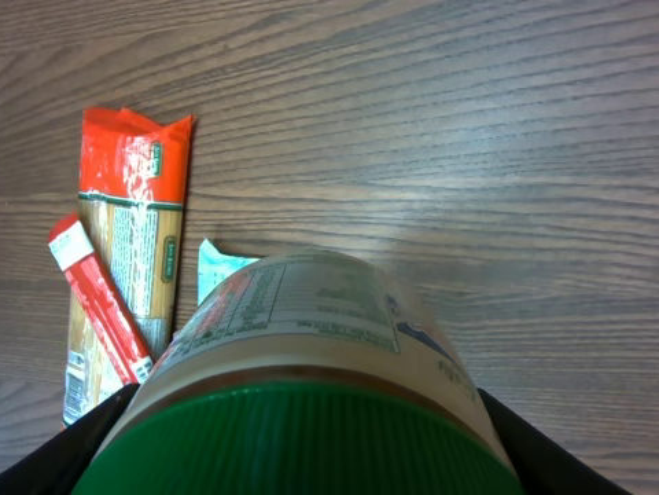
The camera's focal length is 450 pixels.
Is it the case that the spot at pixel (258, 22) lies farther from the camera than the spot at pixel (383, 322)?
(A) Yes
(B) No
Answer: (A) Yes
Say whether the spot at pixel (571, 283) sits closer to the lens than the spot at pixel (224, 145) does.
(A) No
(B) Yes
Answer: (B) Yes
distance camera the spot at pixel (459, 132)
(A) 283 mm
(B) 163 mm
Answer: (A) 283 mm
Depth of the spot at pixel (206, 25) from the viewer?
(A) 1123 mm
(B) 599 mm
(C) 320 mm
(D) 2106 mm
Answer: (C) 320 mm
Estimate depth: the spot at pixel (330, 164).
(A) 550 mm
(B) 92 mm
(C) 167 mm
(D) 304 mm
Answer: (D) 304 mm
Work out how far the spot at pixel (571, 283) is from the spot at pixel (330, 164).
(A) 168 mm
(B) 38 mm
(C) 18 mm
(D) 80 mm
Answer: (A) 168 mm
